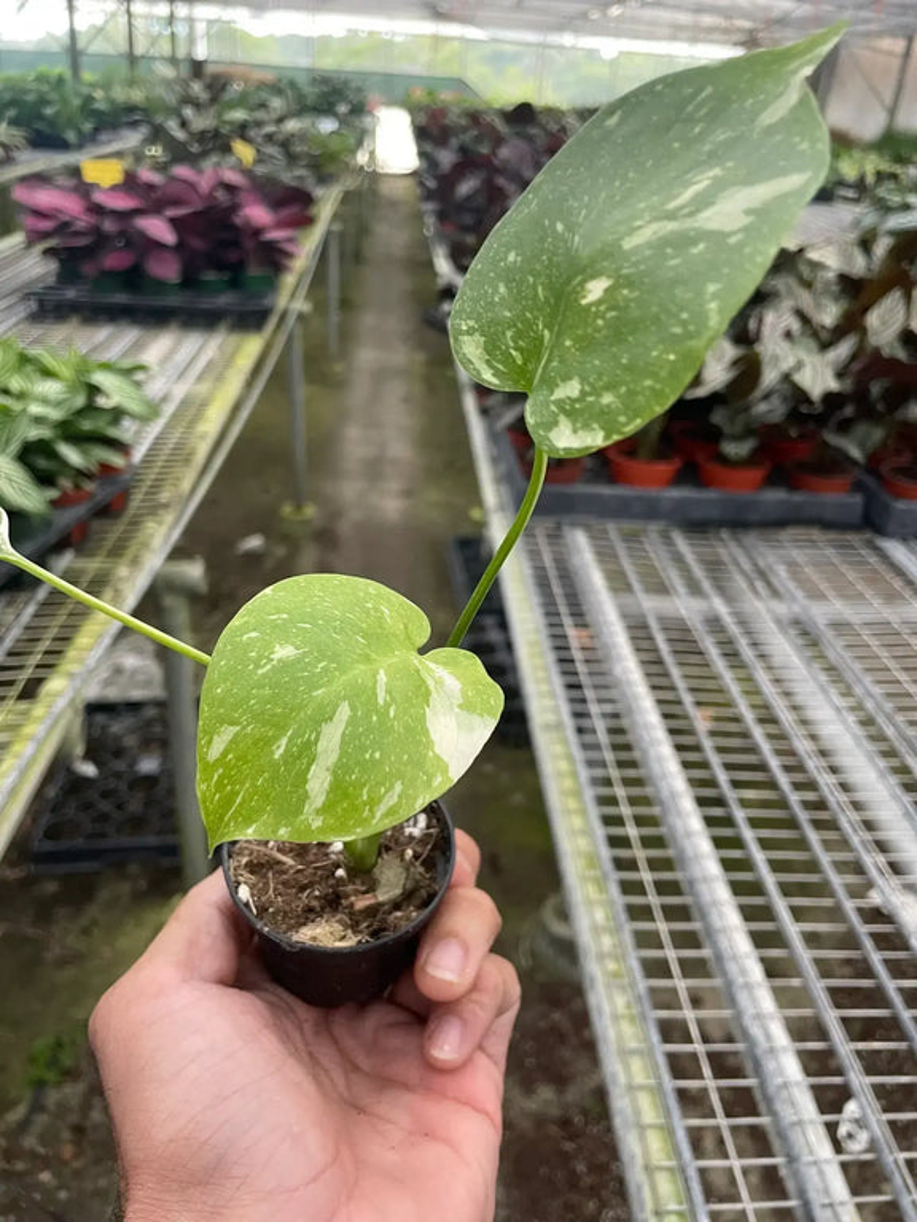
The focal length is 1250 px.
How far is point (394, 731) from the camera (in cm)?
78.9
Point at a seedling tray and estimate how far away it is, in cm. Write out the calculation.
Pixel: (682, 500)
Opposite edges: (507, 481), (863, 516)
Apparent span = √((863 − 507)² + (516 − 481)²) = 358 px
Physical span ≈ 49.2 cm
Distance from the camera = focal length × physical span ÷ apparent span = 1250 × 49.2 ÷ 358 = 171.8 cm
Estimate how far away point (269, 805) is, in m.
0.774
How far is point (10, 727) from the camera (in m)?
1.127
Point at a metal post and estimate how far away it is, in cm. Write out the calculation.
Pixel: (182, 710)
Opposite edges: (175, 560), (191, 885)
Apparent span = √((191 − 175)² + (885 − 560)²) = 325 px
Physical span ≈ 39.3 cm
Distance from the camera = focal length × physical span ÷ apparent span = 1250 × 39.3 ÷ 325 = 151.2 cm
